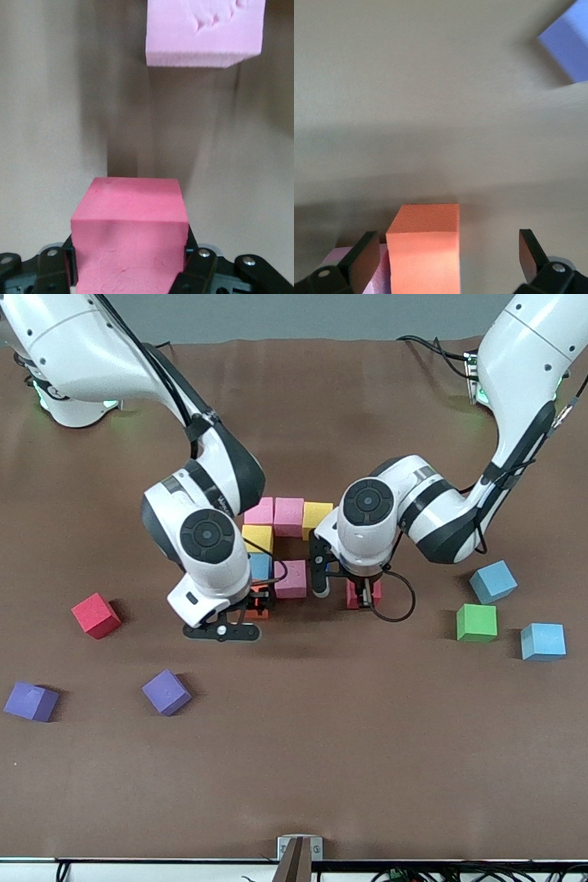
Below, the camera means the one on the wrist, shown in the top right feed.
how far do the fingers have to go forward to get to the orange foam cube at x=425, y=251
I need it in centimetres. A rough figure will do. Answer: Approx. 3 cm
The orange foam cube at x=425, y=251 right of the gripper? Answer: No
